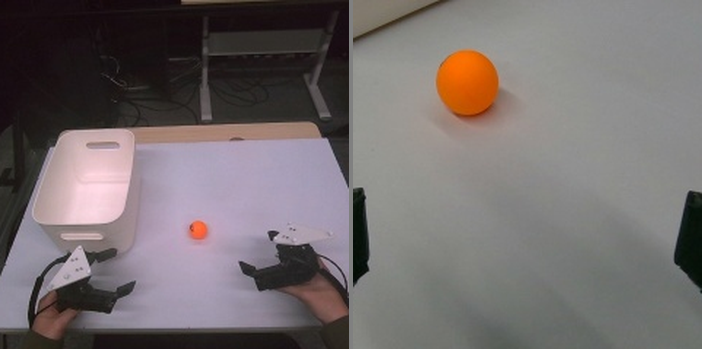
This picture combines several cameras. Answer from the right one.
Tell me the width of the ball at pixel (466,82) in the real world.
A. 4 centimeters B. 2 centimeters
A
